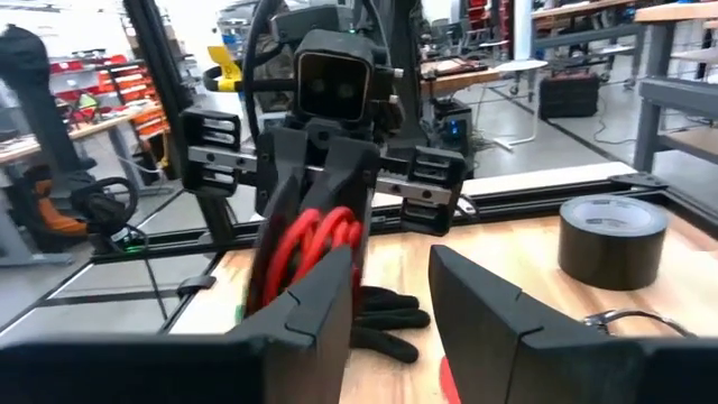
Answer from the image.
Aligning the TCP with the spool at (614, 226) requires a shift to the right.
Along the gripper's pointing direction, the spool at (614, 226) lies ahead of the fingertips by 28.0 cm.
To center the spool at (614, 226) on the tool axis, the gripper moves 28.3 cm right and 11.8 cm down.
